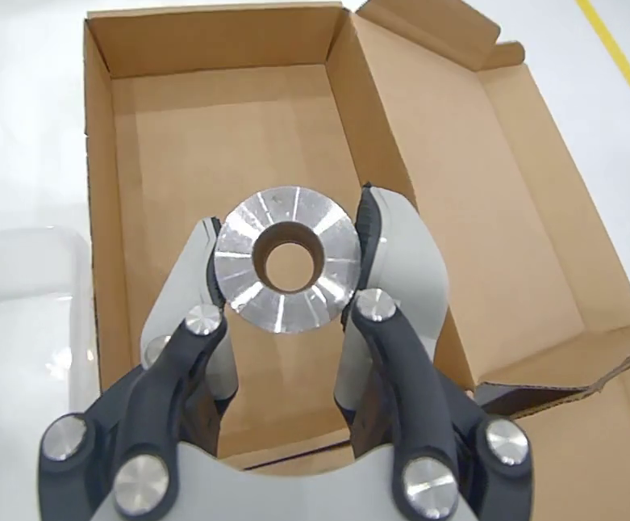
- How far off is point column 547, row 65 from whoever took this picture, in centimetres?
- 135 centimetres
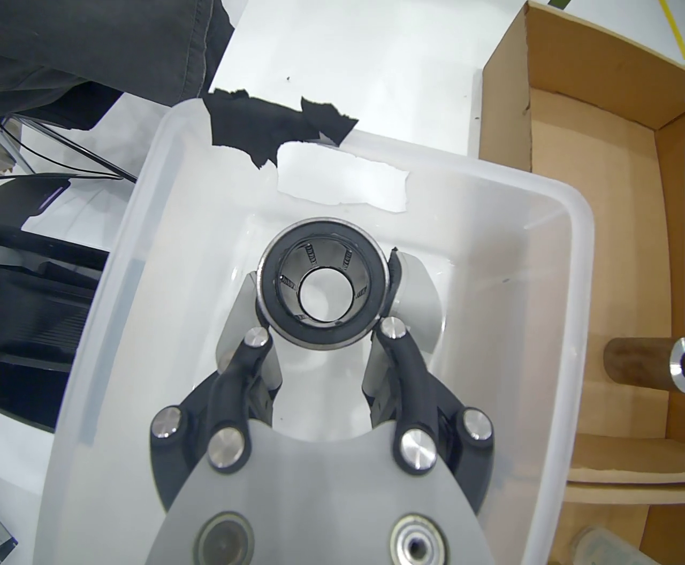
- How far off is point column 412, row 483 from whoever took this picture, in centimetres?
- 5 centimetres
